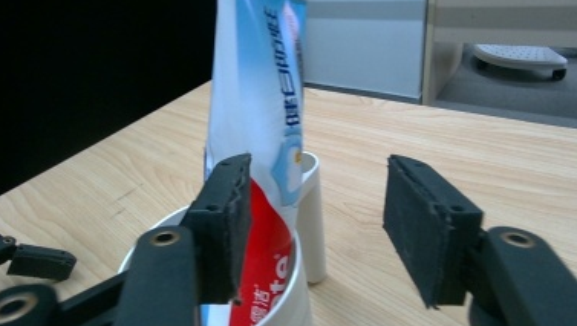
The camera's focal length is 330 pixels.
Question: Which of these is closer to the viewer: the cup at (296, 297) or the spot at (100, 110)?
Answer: The cup at (296, 297)

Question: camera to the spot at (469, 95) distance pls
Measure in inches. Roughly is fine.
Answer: 58 inches

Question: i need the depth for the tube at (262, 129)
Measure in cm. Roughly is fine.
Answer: 11 centimetres

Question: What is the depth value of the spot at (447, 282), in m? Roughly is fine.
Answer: 0.07 metres

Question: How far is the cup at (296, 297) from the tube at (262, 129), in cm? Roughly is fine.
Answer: 6 centimetres

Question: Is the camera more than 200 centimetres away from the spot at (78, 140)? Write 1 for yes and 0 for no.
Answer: 0

